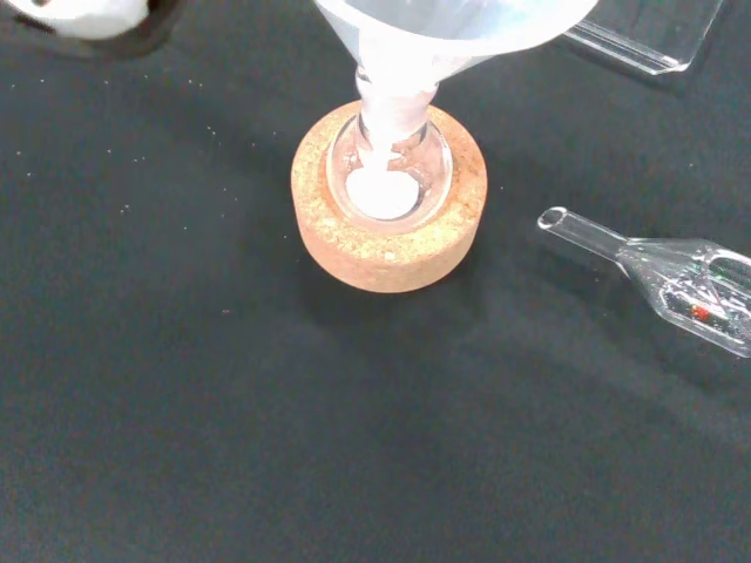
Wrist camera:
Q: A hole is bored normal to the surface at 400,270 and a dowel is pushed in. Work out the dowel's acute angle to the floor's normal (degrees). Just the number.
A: 88
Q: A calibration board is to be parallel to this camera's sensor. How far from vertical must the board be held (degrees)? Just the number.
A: 65
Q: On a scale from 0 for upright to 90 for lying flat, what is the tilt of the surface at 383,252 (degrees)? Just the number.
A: 85
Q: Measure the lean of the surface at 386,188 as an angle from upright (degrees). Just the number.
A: 24
